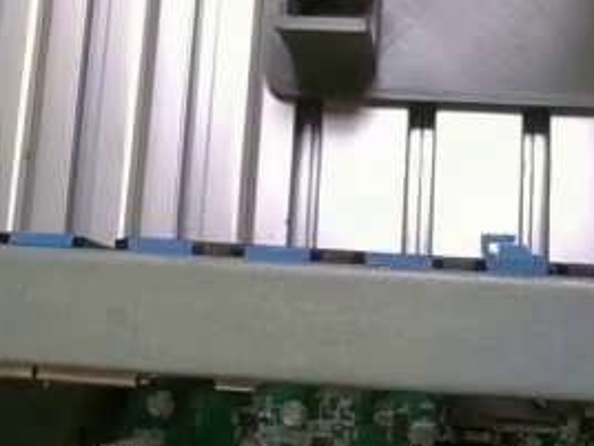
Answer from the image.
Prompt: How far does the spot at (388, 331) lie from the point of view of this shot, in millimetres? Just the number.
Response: 120

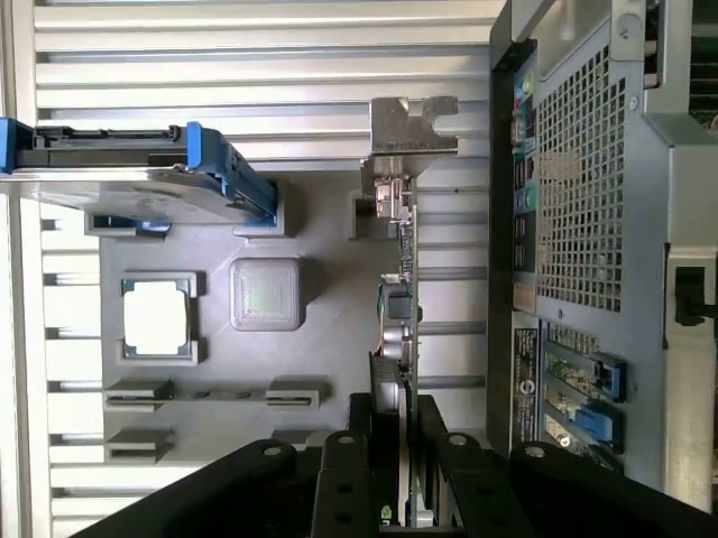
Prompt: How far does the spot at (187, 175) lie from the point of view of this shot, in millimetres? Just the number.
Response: 172

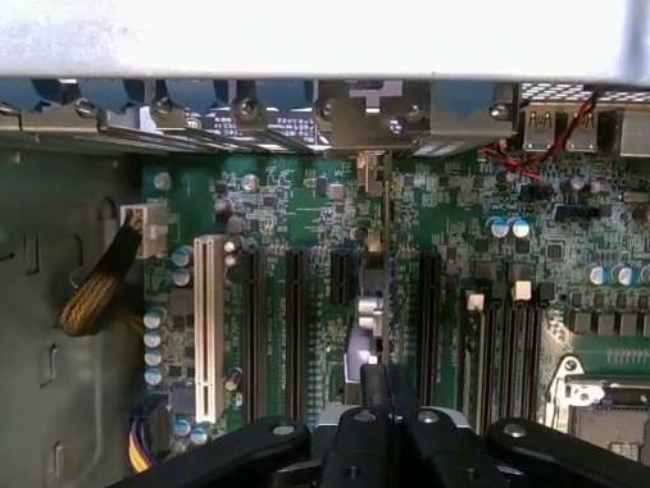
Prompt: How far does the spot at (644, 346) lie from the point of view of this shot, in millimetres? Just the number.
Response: 229

